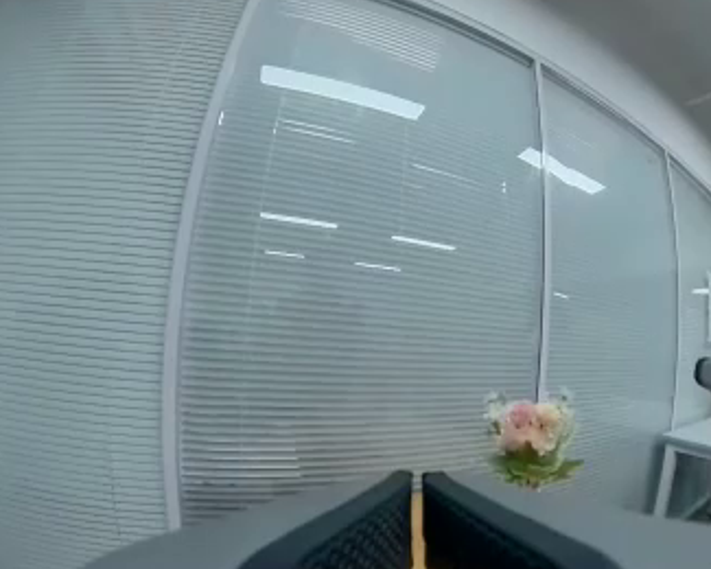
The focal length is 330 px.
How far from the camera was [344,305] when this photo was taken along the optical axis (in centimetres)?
86.4

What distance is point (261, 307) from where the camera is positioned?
2.673ft

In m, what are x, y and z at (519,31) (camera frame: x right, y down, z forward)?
(0.685, -1.152, 1.180)

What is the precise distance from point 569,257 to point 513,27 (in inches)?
41.68

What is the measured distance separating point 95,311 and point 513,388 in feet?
3.934

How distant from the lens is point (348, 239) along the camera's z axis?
0.888m

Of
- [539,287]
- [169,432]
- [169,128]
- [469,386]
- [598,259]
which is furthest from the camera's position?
[598,259]

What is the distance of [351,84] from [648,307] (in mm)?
1592

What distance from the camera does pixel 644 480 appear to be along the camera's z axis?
1.112m

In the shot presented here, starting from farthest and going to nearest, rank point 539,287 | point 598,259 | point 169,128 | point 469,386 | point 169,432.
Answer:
point 598,259
point 539,287
point 469,386
point 169,128
point 169,432

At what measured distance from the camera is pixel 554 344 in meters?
1.017

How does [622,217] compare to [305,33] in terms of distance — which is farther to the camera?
[622,217]

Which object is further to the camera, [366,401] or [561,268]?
[561,268]

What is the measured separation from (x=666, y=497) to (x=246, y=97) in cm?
246.8

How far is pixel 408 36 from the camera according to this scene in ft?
3.353

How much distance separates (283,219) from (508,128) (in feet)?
2.848

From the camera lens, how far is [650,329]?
1199mm

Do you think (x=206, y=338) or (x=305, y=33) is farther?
(x=305, y=33)

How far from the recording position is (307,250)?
859mm

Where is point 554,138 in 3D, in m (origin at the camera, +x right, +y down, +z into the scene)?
(0.777, -0.605, 1.134)

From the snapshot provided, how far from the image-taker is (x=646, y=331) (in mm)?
1185

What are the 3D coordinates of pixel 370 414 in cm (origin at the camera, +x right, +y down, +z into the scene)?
(3.6, 34.9, 84.3)

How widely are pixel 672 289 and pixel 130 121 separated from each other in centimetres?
237.5
